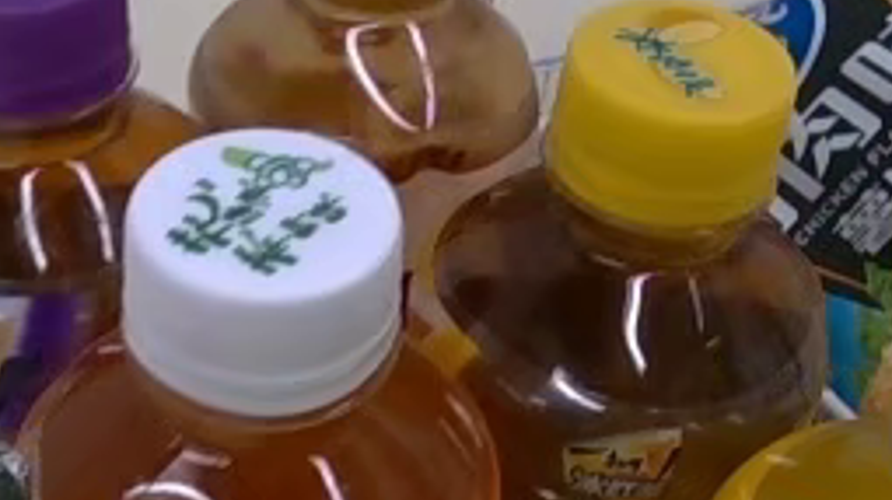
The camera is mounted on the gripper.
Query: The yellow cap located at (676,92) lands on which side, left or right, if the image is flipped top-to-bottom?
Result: right
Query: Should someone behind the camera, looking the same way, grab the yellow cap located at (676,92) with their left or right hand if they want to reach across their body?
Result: left
